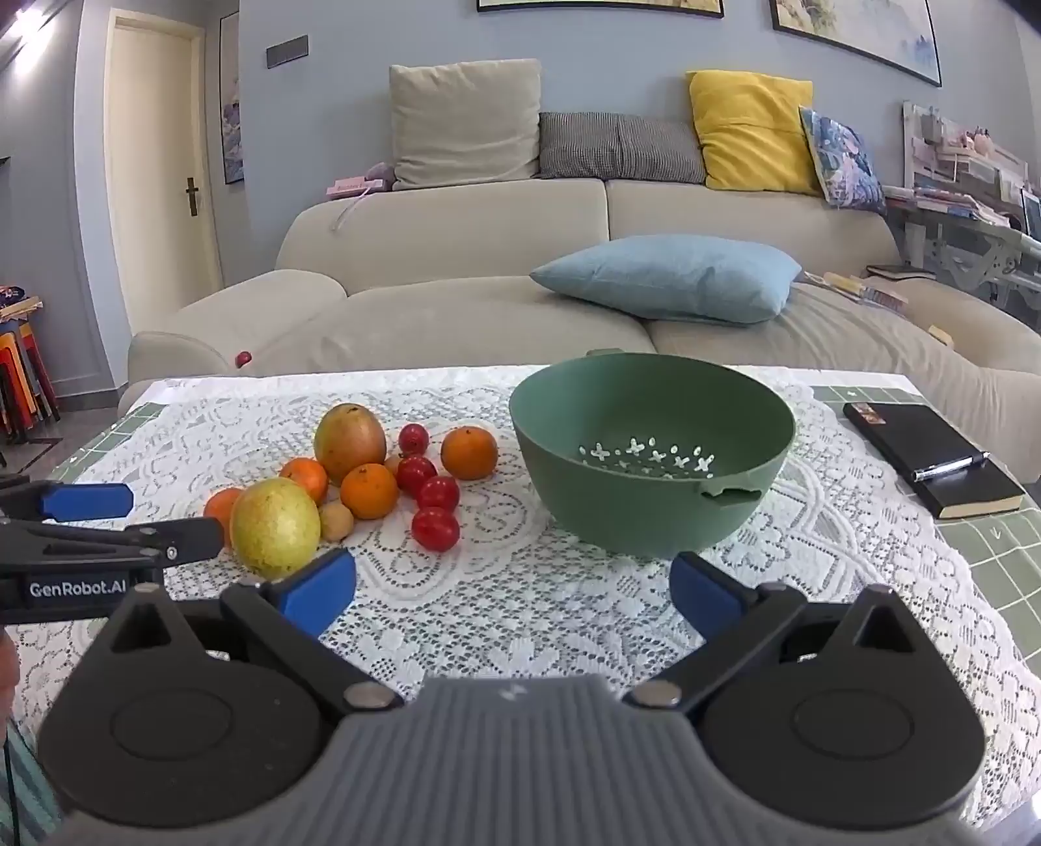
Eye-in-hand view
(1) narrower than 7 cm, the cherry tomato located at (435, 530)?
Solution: yes
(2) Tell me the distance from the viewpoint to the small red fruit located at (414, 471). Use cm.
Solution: around 36.8 cm
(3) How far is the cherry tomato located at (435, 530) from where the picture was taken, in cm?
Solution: around 31.2 cm
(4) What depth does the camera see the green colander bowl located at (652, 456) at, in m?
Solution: around 0.411 m
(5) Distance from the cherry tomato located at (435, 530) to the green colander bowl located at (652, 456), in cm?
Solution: around 20.2 cm
